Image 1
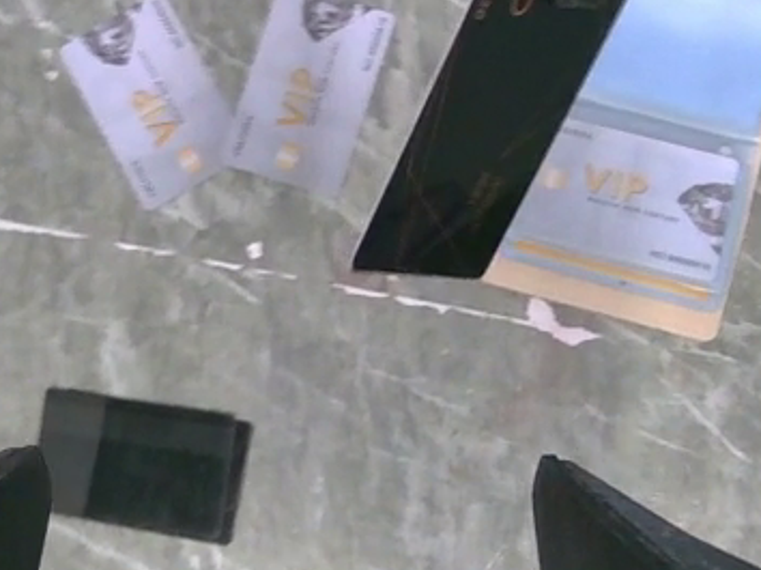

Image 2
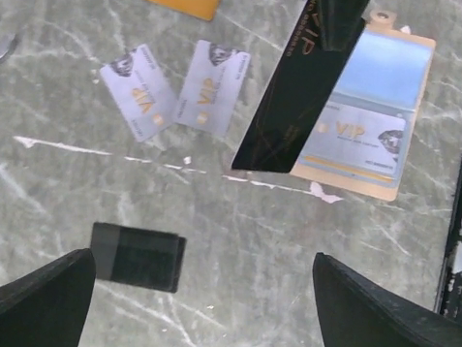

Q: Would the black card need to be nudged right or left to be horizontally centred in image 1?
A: Right
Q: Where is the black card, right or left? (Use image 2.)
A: Left
